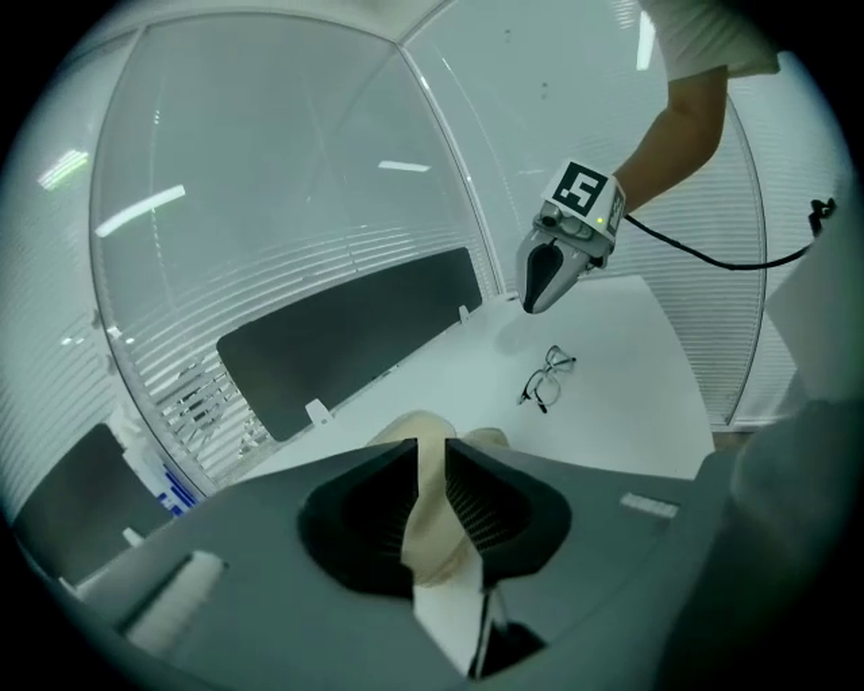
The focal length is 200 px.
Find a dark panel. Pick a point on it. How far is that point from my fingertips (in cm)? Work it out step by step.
Where the fingertips would meet: pixel (446, 435), depth ≈ 11.0 cm
Dark panel: pixel (351, 331), depth ≈ 45.9 cm
Ahead = object depth − fingertip depth = 45.9 − 11.0 = 34.9 cm
Right of the fingertips ≈ -19.9 cm
Down from the fingertips ≈ -7.8 cm
Total distance = √(ahead² + right² + down²) = √(34.9² + (-19.9)² + (-7.8)²) = 40.9 cm
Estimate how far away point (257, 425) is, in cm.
33.1
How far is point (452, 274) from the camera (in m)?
0.708
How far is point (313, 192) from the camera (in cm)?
40.6
